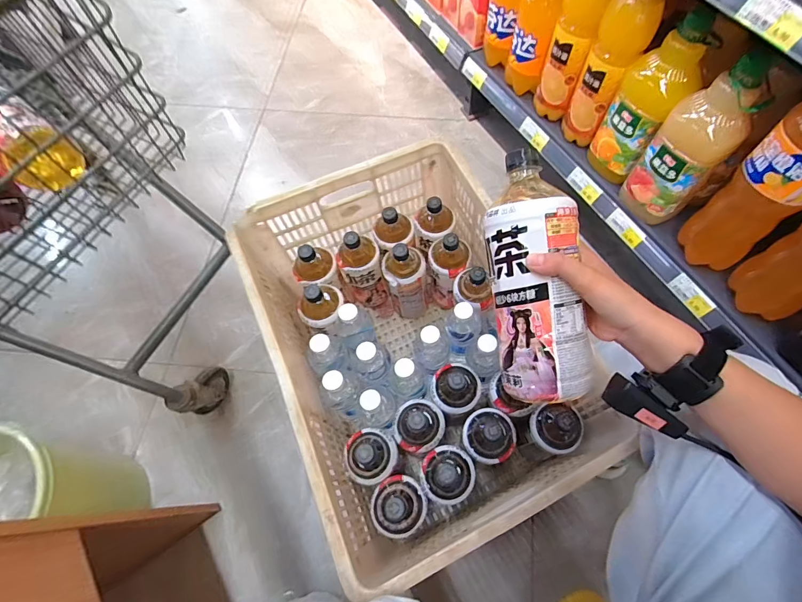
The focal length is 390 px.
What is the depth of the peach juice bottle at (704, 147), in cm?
69.2
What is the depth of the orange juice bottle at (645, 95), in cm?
73.9
